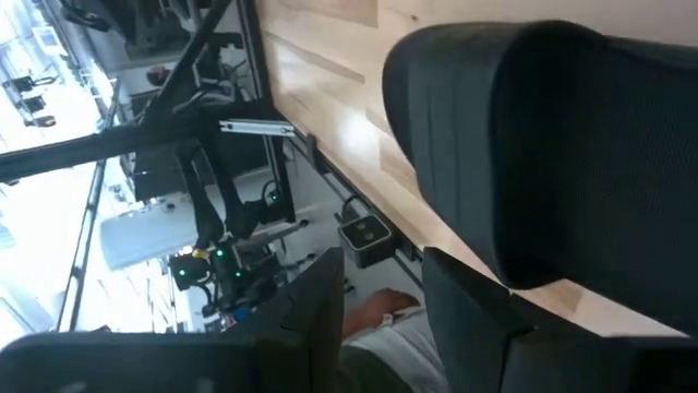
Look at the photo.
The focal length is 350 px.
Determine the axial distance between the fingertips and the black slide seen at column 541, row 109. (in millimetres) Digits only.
37
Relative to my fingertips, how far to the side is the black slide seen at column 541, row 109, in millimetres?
right: 61
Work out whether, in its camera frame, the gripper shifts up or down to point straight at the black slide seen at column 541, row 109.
up
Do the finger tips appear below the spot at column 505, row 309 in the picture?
no
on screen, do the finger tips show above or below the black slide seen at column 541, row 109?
below
